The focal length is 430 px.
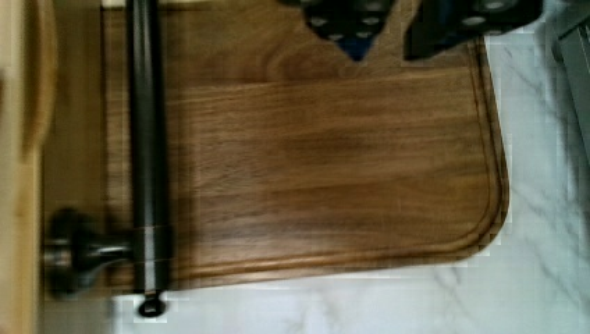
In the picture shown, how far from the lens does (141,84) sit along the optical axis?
0.867 ft

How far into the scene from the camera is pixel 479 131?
1.119 feet

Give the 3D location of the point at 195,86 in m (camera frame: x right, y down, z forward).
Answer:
(-0.083, -0.059, 0.338)

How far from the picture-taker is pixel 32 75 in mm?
237

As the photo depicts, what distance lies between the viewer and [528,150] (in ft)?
1.141

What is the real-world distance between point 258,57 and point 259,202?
11.7cm

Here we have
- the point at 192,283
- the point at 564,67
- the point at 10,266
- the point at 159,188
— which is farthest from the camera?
the point at 564,67

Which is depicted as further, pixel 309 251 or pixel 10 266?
pixel 309 251

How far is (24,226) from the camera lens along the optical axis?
21.7 cm

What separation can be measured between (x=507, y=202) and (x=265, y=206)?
0.186 m

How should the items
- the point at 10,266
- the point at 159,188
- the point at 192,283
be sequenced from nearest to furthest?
1. the point at 10,266
2. the point at 159,188
3. the point at 192,283

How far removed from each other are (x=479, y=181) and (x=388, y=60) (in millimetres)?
119

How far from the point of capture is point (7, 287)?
210 mm

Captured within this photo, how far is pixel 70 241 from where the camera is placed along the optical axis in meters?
0.229

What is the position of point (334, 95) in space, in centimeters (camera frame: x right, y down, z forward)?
(2.6, -5.3, 34.2)

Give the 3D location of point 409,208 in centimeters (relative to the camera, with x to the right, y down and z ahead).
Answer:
(8.2, 3.5, 32.6)

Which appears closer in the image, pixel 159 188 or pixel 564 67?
pixel 159 188

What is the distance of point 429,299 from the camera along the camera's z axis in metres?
0.324

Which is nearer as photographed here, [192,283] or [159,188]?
[159,188]

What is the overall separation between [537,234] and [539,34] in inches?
6.73

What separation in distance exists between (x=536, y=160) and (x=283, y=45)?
0.735 feet

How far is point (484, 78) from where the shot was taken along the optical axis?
35.0cm

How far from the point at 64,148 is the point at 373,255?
218mm
